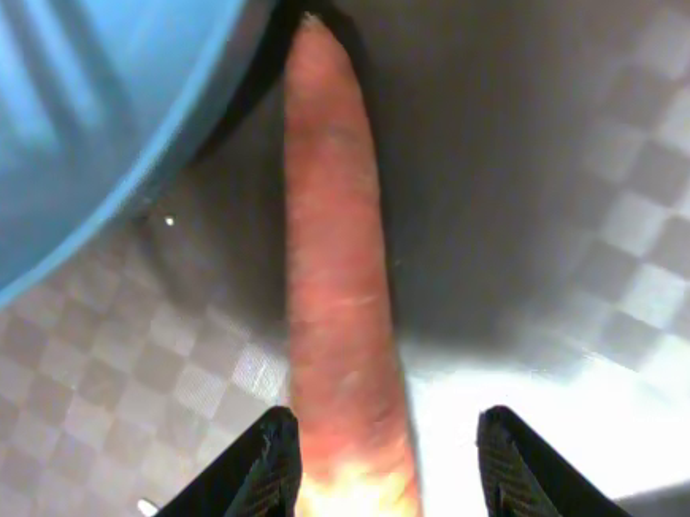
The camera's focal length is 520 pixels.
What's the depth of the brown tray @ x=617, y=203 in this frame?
~11.2 centimetres
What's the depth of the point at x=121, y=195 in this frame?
~8.2 centimetres
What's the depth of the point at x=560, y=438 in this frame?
~12.3 centimetres
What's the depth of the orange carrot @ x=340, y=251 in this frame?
~10.3 centimetres
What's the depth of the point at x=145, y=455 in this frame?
~14.7 centimetres
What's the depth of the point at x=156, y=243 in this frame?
~13.7 centimetres
